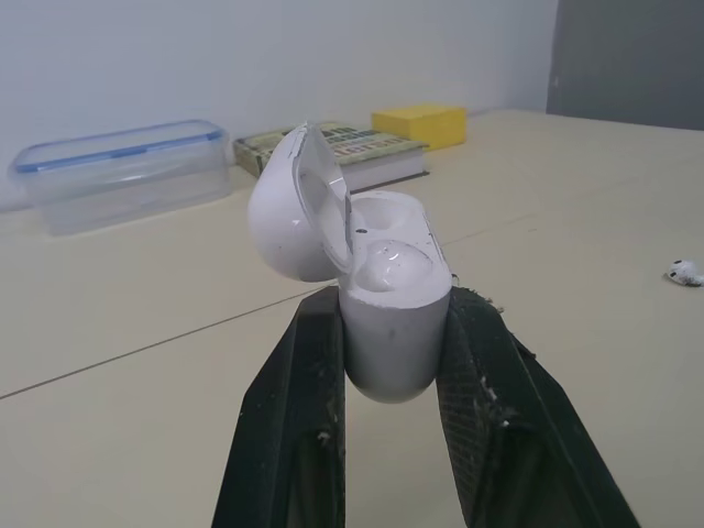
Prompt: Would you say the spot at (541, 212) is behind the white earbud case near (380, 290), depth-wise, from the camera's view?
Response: yes

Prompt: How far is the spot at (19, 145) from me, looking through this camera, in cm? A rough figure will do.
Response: about 50 centimetres

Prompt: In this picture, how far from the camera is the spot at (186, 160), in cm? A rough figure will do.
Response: about 46 centimetres

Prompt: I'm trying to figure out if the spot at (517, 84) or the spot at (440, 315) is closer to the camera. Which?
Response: the spot at (440, 315)

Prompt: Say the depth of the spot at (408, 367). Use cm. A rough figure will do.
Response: about 8 centimetres

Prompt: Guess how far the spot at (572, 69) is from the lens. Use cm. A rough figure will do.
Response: about 81 centimetres

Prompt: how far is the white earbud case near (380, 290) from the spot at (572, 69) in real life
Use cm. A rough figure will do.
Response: about 93 centimetres

